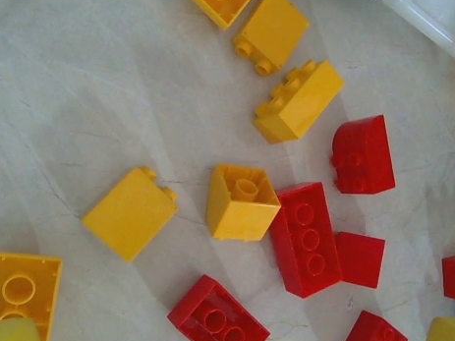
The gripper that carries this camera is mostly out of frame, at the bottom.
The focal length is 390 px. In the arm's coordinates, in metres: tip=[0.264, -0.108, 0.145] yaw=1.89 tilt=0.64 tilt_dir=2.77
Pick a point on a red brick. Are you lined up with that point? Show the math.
Red brick: at (218, 325)
Spot straight below the gripper: (128, 263)
Gap right in the picture ~ 0.043 m
Gap up in the picture ~ -0.034 m
Picture right, in the arm's axes = (cos(yaw), sin(yaw)) = (cos(1.89), sin(1.89)) = (-0.314, 0.949)
Picture up, in the arm's axes = (-sin(yaw), cos(yaw)) = (-0.949, -0.314)
Move = gap right * picture right + gap up * picture up = 0.043 * (-0.314, 0.949) + (-0.034) * (-0.949, -0.314) = (0.019, 0.051) m
Goal = tip + move = (0.264, -0.108) + (0.019, 0.051) = (0.283, -0.057) m
Length of the move = sqrt(0.019**2 + 0.051**2) = 0.054 m
Lined up (within 0.02 m)? 0.054 >= 0.02, so no
